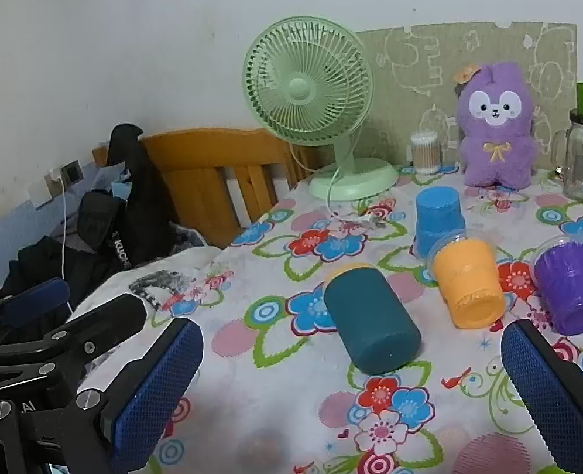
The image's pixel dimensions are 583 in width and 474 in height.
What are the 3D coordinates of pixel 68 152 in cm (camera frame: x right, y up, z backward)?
(-91.2, 31.8, -122.3)

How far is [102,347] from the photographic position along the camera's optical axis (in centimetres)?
13.4

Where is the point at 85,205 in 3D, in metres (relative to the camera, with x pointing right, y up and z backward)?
(-0.681, 0.090, -1.038)

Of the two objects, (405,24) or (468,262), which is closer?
(468,262)

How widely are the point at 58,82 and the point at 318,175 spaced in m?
1.28

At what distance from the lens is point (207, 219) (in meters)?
1.10

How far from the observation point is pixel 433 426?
0.791 feet

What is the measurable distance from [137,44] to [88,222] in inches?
22.23

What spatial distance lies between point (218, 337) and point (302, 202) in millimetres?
339

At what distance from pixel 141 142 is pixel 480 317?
1.07 meters

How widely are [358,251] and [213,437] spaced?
30.6 centimetres

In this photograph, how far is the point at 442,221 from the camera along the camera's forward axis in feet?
1.26

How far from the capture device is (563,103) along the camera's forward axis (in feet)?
1.57

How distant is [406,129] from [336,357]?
516 millimetres

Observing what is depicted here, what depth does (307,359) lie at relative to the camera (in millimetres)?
344

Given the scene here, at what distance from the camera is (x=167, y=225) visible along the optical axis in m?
1.11

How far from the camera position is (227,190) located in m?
1.02

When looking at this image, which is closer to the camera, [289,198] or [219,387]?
[219,387]

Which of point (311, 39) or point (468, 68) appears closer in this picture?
point (311, 39)

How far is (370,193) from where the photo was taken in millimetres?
630

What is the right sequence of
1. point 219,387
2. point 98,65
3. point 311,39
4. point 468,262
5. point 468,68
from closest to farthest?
point 468,262
point 219,387
point 311,39
point 468,68
point 98,65

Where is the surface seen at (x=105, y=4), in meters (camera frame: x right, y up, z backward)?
(-0.663, 0.746, -0.905)

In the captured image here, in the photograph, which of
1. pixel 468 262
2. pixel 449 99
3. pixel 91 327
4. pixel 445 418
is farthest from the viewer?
pixel 449 99
